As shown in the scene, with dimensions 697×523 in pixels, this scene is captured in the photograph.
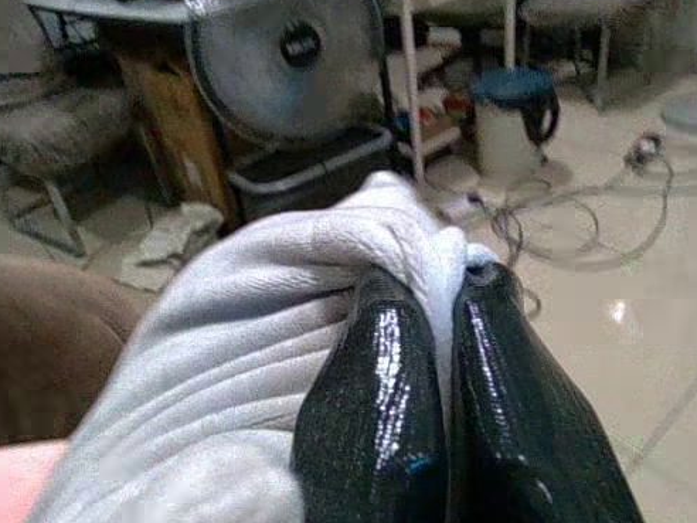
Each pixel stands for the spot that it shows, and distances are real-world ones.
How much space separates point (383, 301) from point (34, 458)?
0.535 metres

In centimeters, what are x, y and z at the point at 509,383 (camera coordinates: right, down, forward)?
(1.8, 1.4, 6.7)

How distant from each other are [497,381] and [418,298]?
19mm

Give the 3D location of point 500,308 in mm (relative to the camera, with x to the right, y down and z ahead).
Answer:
(20, 6, 77)

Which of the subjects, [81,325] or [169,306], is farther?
[81,325]

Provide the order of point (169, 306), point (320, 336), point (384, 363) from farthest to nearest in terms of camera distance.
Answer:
point (169, 306) → point (320, 336) → point (384, 363)

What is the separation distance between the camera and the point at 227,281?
0.406 ft

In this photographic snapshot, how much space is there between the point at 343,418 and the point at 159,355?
0.072 meters

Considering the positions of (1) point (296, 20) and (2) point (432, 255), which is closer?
(2) point (432, 255)

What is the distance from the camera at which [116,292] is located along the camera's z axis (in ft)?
2.375

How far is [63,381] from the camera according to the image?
2.143 ft

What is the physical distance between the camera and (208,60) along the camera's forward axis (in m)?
1.197

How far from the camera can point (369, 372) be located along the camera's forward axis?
6.9 centimetres

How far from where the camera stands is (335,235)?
0.108 metres

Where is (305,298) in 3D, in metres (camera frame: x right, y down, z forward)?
(-0.009, 0.007, 0.117)

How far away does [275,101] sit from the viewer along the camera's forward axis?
49.69 inches

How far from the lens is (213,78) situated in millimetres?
1214

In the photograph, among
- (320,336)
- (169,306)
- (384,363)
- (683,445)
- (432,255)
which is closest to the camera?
(384,363)

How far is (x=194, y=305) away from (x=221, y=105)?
1194 millimetres

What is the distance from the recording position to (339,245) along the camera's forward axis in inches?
4.19

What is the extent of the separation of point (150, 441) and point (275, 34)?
121.4 cm

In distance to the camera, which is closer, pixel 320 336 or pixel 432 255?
pixel 432 255
